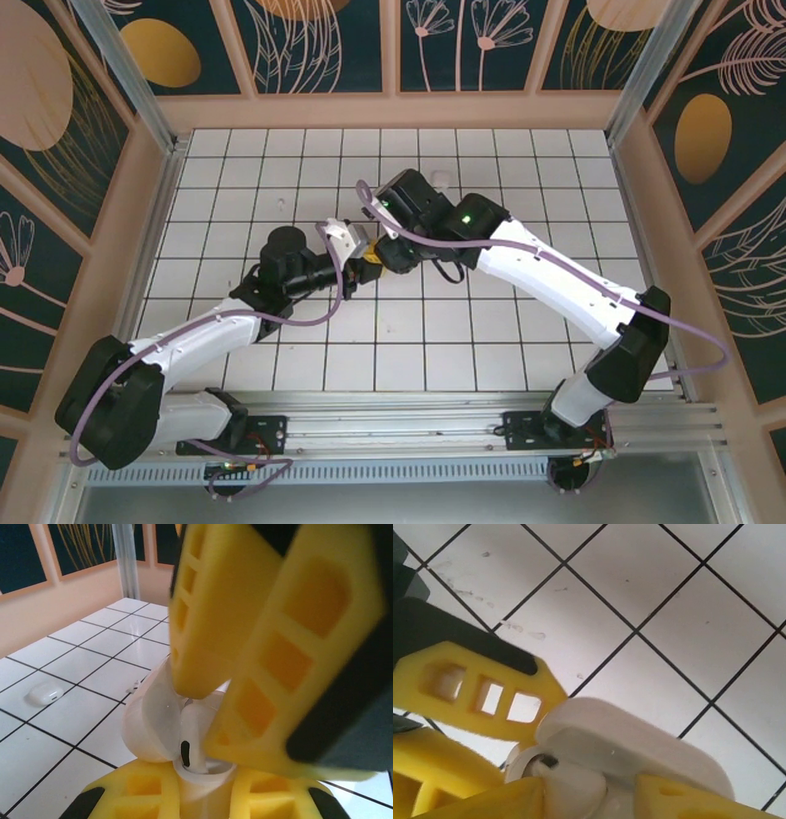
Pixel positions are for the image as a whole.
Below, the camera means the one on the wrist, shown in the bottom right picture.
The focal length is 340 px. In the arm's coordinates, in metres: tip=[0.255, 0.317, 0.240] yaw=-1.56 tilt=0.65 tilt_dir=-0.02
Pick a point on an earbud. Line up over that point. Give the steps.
Earbud: at (573, 789)
Where the gripper would land: (589, 793)
Gap right in the image ≈ -0.004 m
Gap up in the image ≈ 0.002 m
Image right, in the arm's axes = (cos(yaw), sin(yaw)) = (cos(-1.56), sin(-1.56)) = (0.011, -1.000)
Image up, in the arm's axes = (-sin(yaw), cos(yaw)) = (1.000, 0.011)
Move = gap right · image right + gap up · image up = -0.004 · (0.011, -1.000) + 0.002 · (1.000, 0.011) = (0.002, 0.004) m
Goal = tip + move = (0.255, 0.317) + (0.002, 0.004) = (0.257, 0.321) m
Distance to move = √(0.002² + 0.004²) = 0.004 m
Lined up to begin with (within 0.02 m)? 0.004 < 0.02, so yes
